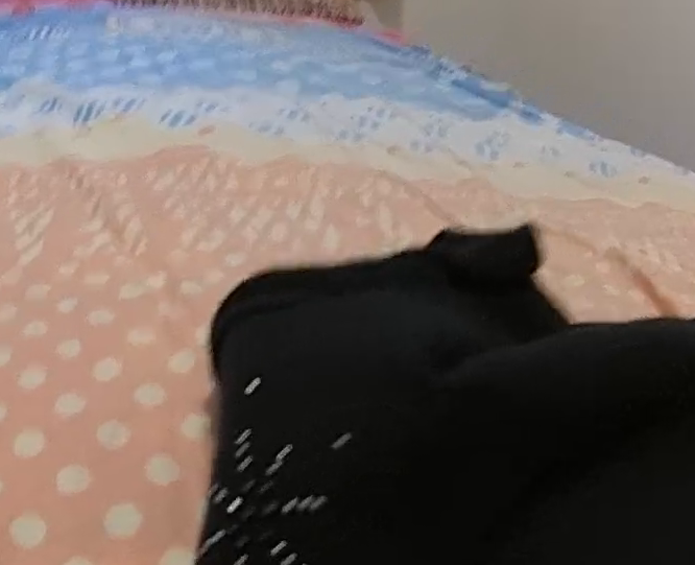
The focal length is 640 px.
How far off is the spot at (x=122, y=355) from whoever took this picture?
20.6 centimeters

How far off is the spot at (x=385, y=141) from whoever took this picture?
53.7 centimeters

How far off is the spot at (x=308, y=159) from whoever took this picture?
44.2 centimeters

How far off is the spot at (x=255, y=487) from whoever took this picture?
14.0 centimeters

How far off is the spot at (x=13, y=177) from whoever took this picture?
33.9 centimeters

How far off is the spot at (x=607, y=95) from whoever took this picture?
175.9 centimeters

